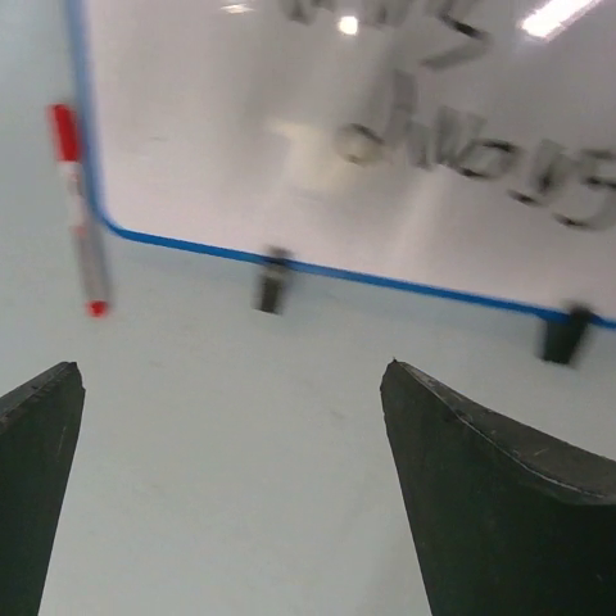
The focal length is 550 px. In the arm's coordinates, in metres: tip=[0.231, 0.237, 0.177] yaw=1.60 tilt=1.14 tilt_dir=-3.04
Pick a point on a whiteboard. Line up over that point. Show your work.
Whiteboard: pixel (504, 154)
Spot straight below the gripper: (281, 413)
Offset right in the picture ≈ 0.106 m
Offset up in the picture ≈ 0.104 m
Picture right, in the arm's axes = (cos(yaw), sin(yaw)) = (cos(1.60), sin(1.60)) = (-0.029, 1.000)
Picture up, in the arm's axes = (-sin(yaw), cos(yaw)) = (-1.000, -0.029)
Move = offset right * picture right + offset up * picture up = 0.106 * (-0.029, 1.000) + 0.104 * (-1.000, -0.029) = (-0.107, 0.103) m
Target = tip + move = (0.231, 0.237) + (-0.107, 0.103) = (0.124, 0.340) m
Length of the move = sqrt((-0.107)^2 + 0.103^2) = 0.149 m
Lined up before the move (within 0.02 m)? 0.149 >= 0.02, so no
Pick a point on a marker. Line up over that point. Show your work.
Marker: pixel (62, 121)
Spot straight below the gripper: (281, 413)
Offset right in the picture ≈ -0.135 m
Offset up in the picture ≈ 0.184 m
Picture right, in the arm's axes = (cos(yaw), sin(yaw)) = (cos(1.60), sin(1.60)) = (-0.029, 1.000)
Picture up, in the arm's axes = (-sin(yaw), cos(yaw)) = (-1.000, -0.029)
Move = offset right * picture right + offset up * picture up = -0.135 * (-0.029, 1.000) + 0.184 * (-1.000, -0.029) = (-0.180, -0.140) m
Target = tip + move = (0.231, 0.237) + (-0.180, -0.140) = (0.051, 0.097) m
Length of the move = sqrt((-0.180)^2 + (-0.140)^2) = 0.228 m
Lined up before the move (within 0.02 m)? 0.228 >= 0.02, so no
